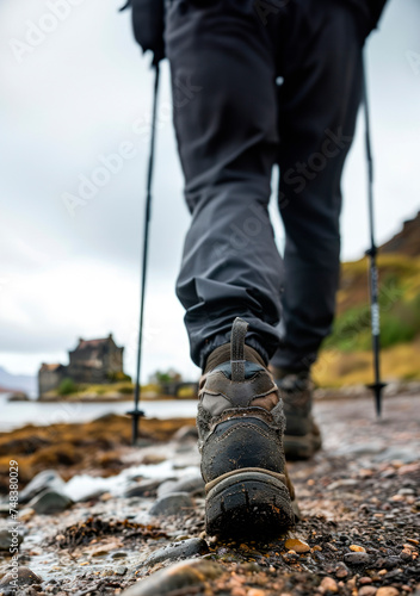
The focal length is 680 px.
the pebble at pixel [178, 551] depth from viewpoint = 63.3 centimeters
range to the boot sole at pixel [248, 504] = 62.4 centimeters
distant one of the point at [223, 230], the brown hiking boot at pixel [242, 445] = the point at [223, 230]
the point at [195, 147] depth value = 86.4 centimeters
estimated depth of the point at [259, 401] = 68.0 centimeters
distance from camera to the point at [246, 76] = 85.6 centimeters
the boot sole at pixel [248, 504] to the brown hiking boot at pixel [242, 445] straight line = 5.7 centimeters
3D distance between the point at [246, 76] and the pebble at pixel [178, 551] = 57.0 centimeters
